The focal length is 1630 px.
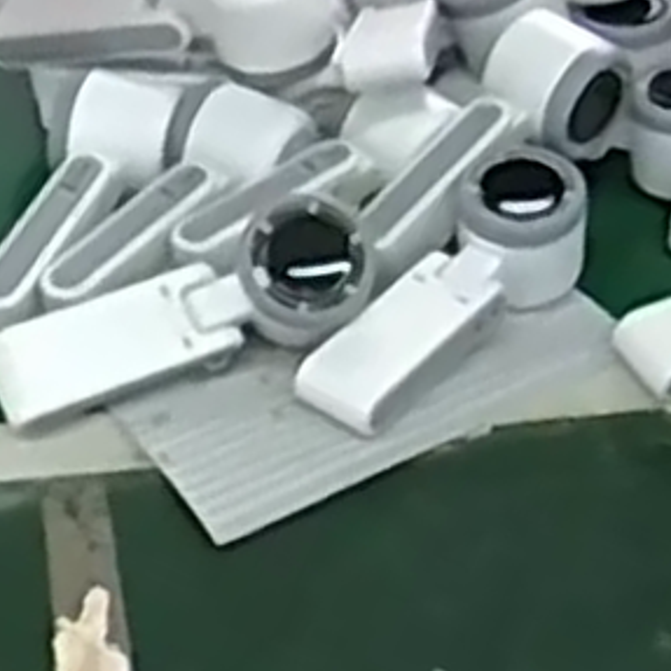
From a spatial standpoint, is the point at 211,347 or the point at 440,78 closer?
the point at 211,347

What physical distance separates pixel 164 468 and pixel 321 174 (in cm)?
17.0

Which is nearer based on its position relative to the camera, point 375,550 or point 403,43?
point 375,550

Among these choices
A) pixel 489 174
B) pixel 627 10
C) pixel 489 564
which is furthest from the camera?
pixel 627 10

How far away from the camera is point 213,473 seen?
66.3 cm

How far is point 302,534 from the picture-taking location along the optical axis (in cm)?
63.9

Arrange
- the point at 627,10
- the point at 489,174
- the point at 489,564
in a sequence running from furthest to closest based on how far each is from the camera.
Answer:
the point at 627,10, the point at 489,174, the point at 489,564

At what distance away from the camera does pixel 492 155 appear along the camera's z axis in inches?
29.54

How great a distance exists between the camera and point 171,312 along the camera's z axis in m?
0.69

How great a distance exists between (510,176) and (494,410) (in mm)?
109

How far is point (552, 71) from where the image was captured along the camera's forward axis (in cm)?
75.7

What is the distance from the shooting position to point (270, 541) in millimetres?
636

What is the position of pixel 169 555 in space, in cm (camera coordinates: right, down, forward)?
(-6.4, 8.5, 63.0)

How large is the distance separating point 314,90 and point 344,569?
265 mm

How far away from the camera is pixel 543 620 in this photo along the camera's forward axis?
61.4cm

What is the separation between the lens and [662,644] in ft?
2.00

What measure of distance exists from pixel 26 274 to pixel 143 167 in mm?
85

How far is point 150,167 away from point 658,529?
28.4 cm

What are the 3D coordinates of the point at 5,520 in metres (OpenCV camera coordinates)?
(-0.127, 0.071, 0.637)

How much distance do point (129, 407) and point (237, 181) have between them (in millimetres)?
126

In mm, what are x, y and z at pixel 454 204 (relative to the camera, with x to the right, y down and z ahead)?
(54, -59, 736)

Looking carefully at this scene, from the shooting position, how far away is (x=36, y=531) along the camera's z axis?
63.3 centimetres
